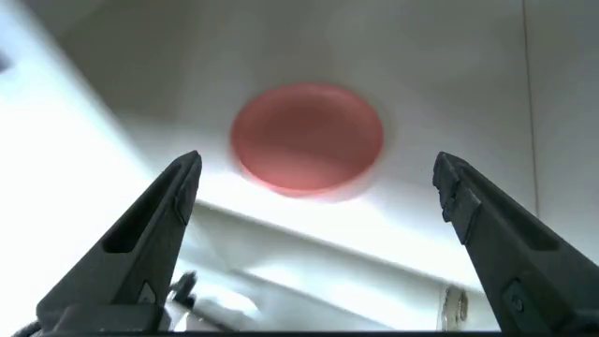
is the red plate thinner than 20 inches across
(Y/N) Y.
What distance is the red plate from the camera at? [inches] Approximately 13.2 inches.
